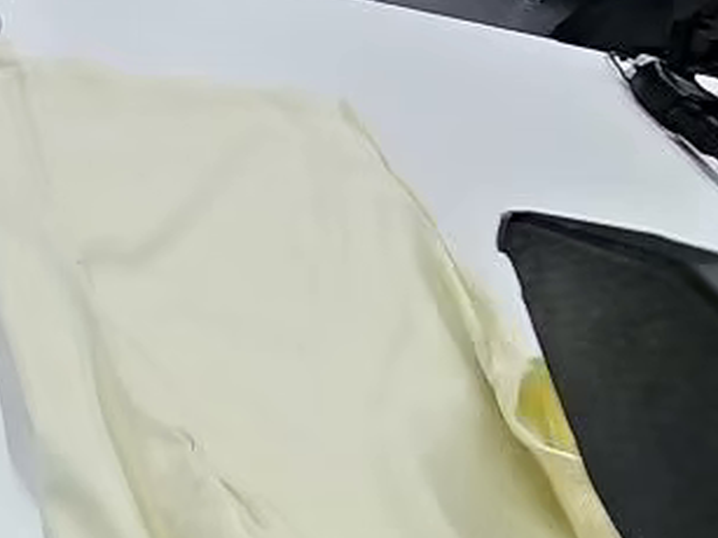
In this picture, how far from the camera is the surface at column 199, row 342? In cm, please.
30.6 cm

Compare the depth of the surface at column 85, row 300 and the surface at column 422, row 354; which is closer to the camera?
the surface at column 85, row 300

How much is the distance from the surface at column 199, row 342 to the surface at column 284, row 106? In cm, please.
20.7 cm

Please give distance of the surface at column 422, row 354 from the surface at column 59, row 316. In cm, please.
19.0 cm

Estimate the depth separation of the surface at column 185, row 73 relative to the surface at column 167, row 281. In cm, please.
11.5 cm

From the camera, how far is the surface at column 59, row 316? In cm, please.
27.0 cm

